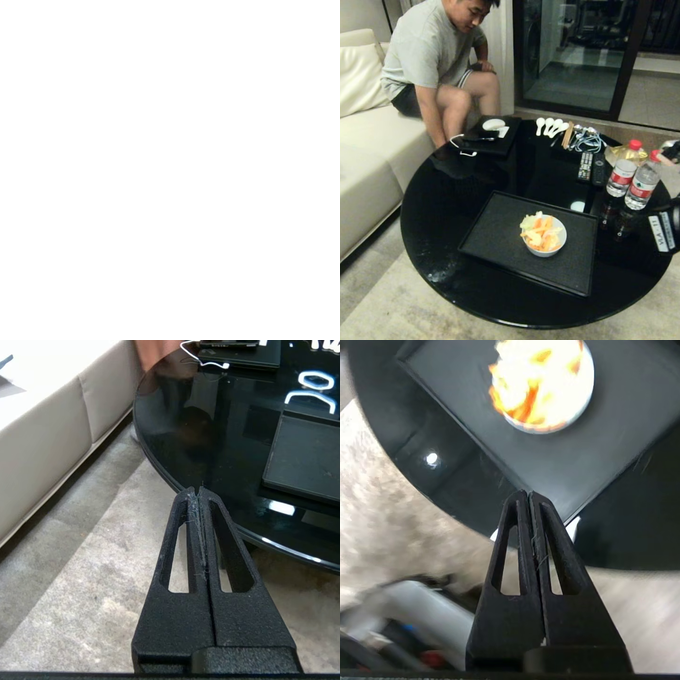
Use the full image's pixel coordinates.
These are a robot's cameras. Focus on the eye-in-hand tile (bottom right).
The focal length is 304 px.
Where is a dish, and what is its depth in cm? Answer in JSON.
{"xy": [543, 385], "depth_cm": 36.4}
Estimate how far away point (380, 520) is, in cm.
96.6
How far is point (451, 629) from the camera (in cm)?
61.6
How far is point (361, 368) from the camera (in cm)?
49.9
